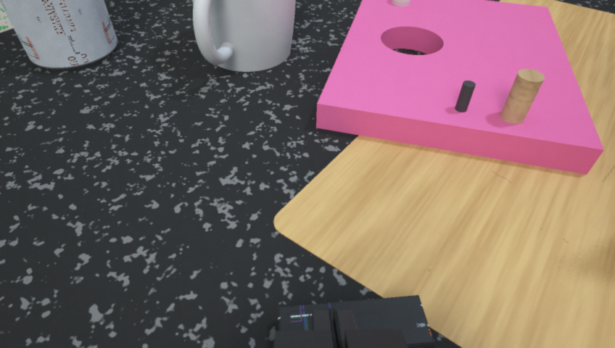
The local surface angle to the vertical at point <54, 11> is 0 degrees.
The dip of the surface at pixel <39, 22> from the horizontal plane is 90 degrees.
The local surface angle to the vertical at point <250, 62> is 9 degrees.
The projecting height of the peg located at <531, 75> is 28 millimeters.
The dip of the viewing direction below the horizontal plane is 45 degrees.
